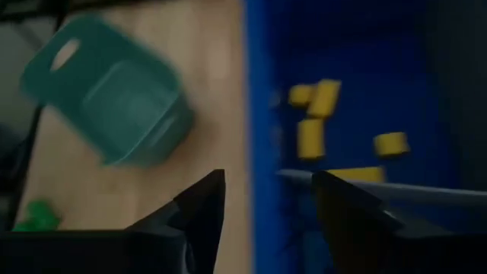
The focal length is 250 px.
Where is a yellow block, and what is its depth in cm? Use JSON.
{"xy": [320, 109], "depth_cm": 39.9}
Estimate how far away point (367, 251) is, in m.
0.067
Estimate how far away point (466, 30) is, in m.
0.303
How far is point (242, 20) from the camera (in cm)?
51.7
